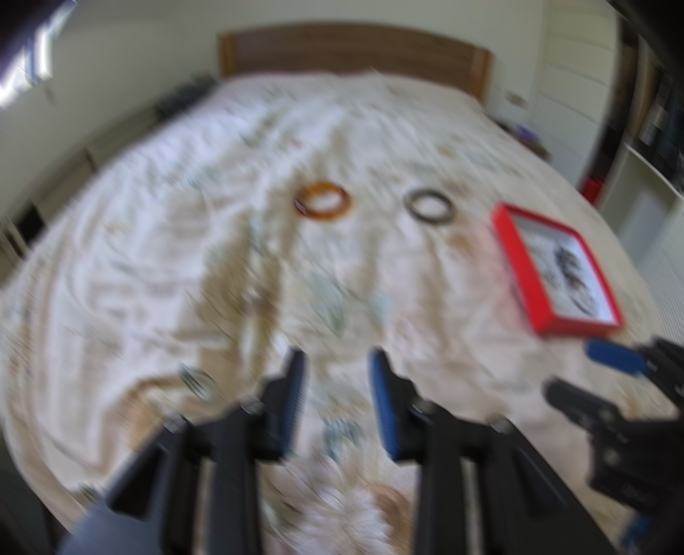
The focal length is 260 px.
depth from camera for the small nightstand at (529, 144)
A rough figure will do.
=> Around 1.27 meters.
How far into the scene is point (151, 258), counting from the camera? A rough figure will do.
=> Close to 0.27 meters.
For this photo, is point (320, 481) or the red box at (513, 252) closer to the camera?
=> That's point (320, 481).
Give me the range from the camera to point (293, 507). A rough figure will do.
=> Approximately 0.14 meters.
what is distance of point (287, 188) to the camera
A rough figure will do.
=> About 0.36 meters from the camera.
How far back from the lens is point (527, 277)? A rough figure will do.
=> 0.26 meters or so.
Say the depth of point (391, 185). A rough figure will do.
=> 0.41 meters.
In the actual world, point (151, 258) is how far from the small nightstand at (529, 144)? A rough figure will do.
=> Looks like 2.09 meters.
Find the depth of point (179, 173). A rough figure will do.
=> About 0.44 meters from the camera.
